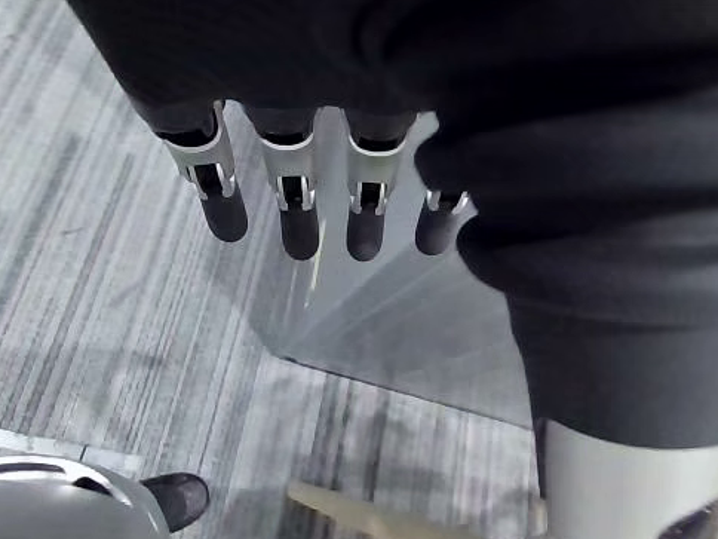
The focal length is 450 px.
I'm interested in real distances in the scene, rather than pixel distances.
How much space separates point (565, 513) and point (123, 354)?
567 millimetres

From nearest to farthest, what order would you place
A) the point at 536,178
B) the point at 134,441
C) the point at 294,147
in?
the point at 536,178, the point at 294,147, the point at 134,441

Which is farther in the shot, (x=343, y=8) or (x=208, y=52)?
(x=208, y=52)

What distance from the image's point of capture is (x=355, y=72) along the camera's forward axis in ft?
0.25

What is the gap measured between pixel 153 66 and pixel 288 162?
0.235ft

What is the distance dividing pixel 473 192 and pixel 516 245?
0.043ft

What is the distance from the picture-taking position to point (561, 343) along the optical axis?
0.240ft

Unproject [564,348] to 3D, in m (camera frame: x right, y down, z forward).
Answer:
(0.035, 0.013, 0.074)

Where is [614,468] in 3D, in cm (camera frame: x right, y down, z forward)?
(4.9, 3.8, 8.0)

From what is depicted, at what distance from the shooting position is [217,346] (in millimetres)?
586

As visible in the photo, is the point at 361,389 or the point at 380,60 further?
the point at 361,389

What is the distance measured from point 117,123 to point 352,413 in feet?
1.66

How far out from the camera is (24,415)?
0.50 metres

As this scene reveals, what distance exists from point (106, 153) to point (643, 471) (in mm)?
695

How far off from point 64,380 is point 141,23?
56.5 centimetres

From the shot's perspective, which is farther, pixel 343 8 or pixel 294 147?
pixel 294 147

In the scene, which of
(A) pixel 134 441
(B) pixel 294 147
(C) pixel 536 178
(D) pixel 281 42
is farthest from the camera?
(A) pixel 134 441

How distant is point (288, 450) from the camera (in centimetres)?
56.9

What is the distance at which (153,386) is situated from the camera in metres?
0.55

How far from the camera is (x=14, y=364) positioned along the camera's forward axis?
51.6 cm

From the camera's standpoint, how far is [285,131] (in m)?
0.14

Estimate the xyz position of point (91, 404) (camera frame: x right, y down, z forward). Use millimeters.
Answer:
(-307, 156, 522)

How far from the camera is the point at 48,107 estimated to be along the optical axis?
623mm
